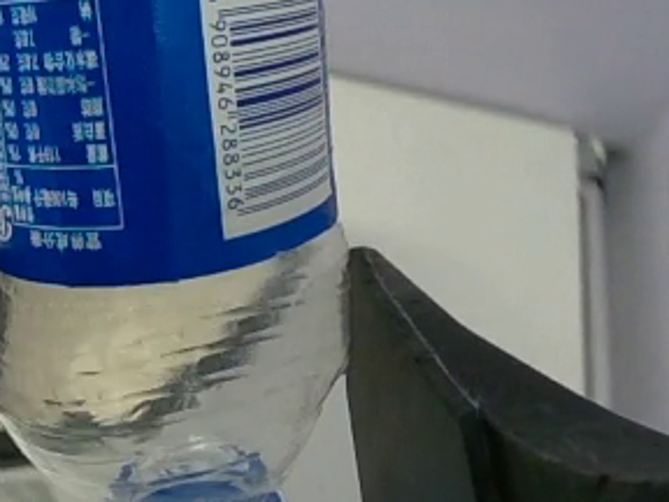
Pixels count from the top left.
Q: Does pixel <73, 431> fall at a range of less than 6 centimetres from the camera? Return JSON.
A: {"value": false}
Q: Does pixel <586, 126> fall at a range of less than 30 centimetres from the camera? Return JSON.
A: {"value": false}
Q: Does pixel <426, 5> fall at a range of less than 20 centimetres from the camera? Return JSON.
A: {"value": false}
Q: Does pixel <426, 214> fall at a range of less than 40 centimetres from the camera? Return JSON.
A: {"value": false}
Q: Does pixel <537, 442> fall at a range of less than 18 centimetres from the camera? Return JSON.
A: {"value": true}
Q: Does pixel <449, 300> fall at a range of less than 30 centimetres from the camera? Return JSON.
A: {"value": false}
